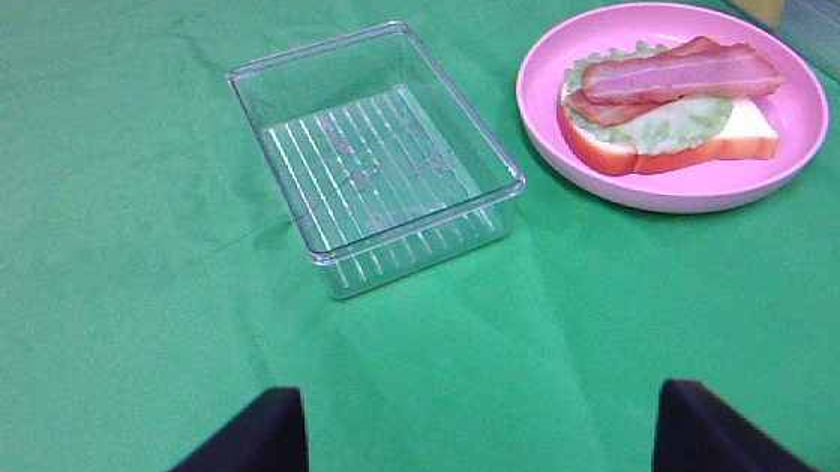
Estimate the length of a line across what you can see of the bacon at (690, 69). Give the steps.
Physical size ≈ 13.0 cm
Edge pixels: (584, 77), (770, 64)
Apparent size = √((770 − 584)² + (77 − 64)²) = 186 px
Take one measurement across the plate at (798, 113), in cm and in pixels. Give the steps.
Physical size ≈ 20.7 cm
Edge pixels: (519, 107), (827, 107)
Apparent size = 827 − 519 = 308 px
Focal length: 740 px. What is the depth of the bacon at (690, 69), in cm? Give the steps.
Depth = focal length × physical size / apparent size = 740 × 13.0 / 186 = 51.7 cm
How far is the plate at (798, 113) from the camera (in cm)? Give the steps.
Depth = focal length × physical size / apparent size = 740 × 20.7 / 308 = 49.7 cm
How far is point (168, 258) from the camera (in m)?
0.462
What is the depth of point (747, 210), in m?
0.483
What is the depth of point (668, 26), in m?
0.583
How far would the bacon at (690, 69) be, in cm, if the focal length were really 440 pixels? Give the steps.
Depth = focal length × physical size / apparent size = 440 × 13.0 / 186 = 30.8 cm
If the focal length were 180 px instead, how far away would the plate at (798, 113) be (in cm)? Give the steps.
Depth = focal length × physical size / apparent size = 180 × 20.7 / 308 = 12.1 cm
